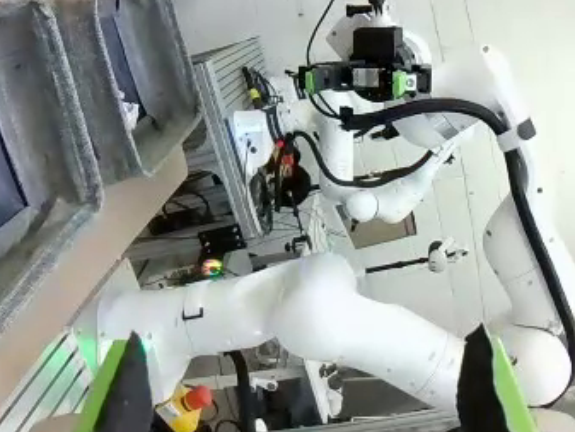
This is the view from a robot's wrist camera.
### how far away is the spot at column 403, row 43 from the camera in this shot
709 millimeters

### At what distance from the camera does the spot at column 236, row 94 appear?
2124 millimeters

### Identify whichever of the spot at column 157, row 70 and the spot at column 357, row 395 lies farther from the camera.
the spot at column 357, row 395

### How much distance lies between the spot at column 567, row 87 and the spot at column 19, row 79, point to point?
3340 millimeters

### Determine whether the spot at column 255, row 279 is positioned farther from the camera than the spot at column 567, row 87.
no

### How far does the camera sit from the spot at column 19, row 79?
554 millimeters

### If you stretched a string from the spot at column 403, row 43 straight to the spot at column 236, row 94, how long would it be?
1466 millimeters

